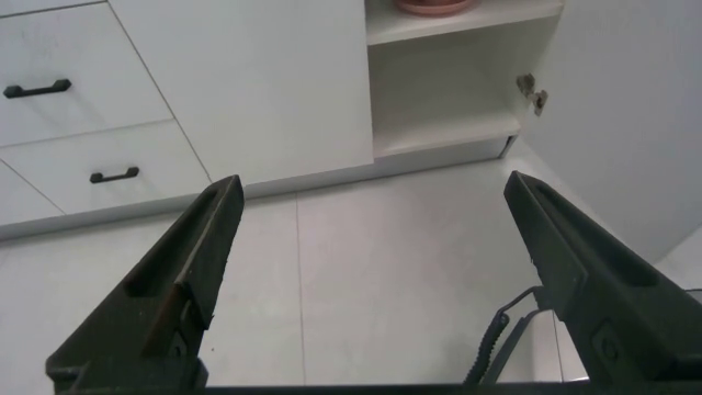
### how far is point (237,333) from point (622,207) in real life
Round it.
30 inches.

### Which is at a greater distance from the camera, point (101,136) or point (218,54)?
Point (101,136).

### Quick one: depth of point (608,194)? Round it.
26 inches.

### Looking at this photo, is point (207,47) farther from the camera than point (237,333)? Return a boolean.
False

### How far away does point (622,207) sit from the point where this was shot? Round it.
25 inches.

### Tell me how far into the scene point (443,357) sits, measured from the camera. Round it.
26 inches.

